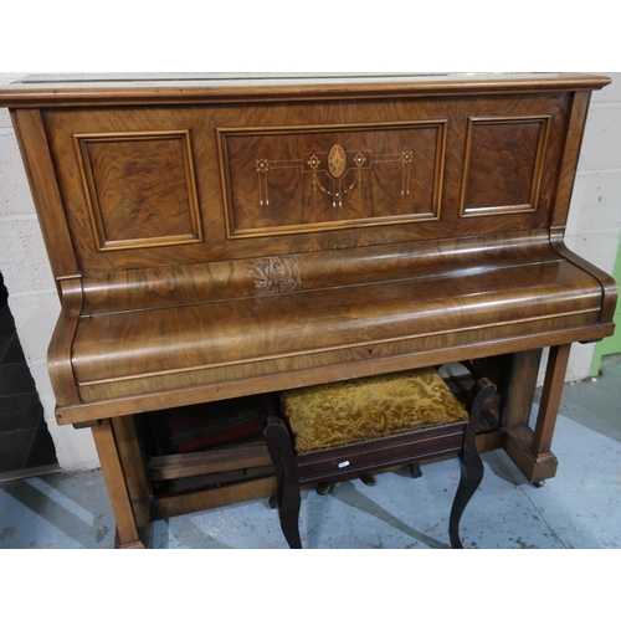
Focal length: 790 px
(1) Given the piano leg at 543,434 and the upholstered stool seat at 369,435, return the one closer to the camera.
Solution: the upholstered stool seat
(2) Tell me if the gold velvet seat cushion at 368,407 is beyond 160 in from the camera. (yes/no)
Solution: no
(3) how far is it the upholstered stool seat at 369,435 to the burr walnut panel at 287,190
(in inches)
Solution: 25.2 in
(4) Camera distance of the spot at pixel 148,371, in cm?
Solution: 177.7 cm
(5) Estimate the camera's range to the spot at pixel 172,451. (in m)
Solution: 2.350 m
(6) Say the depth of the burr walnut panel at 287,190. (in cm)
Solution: 197.3 cm
